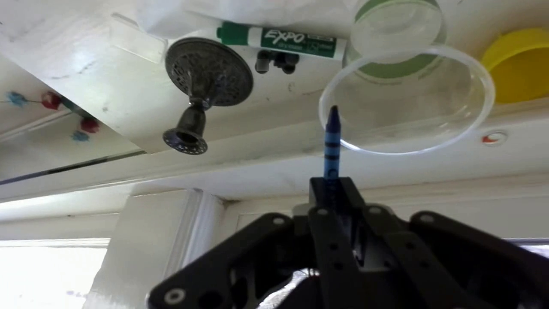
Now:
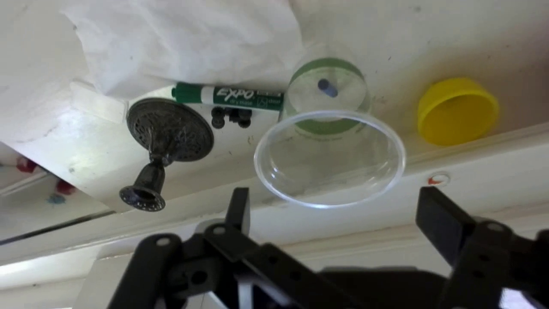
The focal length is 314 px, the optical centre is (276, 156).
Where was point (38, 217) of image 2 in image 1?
[63, 153]
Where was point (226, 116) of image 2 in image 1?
[271, 60]
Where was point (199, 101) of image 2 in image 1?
[245, 43]
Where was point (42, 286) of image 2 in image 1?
[76, 217]
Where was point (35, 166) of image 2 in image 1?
[59, 103]
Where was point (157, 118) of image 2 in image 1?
[198, 60]
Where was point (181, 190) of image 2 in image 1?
[213, 135]
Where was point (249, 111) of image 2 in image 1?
[297, 56]
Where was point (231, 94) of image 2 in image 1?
[280, 37]
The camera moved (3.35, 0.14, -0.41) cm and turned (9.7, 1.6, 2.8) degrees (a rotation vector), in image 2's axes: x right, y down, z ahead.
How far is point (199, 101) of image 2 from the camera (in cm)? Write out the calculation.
In image 1: (245, 43)
Lens distortion: small
Without the rotation = (245, 43) rotated by (-9.7, -1.6, -2.8) degrees = (234, 102)
Shift in x = 234 - 199 = 35 px
Pixels from centre = 234 - 276 = -42 px
Depth = (focal length × move right - pixels from centre × move ahead) / shift = (314 × 3.35 - (-42) × (-0.41)) / 35 = (1051.9 - 17.22) / 35 = 1034.68 / 35 = 29.6 cm
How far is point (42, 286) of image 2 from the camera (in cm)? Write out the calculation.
In image 1: (76, 217)
Lens distortion: small
Without the rotation = (76, 217) rotated by (-9.7, -1.6, -2.8) degrees = (57, 287)
Shift in x = 57 - 42 = 15 px
Pixels from centre = 57 - 276 = -219 px
Depth = (focal length × move right - pixels from centre × move ahead) / shift = (314 × 3.35 - (-219) × (-0.41)) / 15 = (1051.9 - 89.79) / 15 = 962.11 / 15 = 64.1 cm
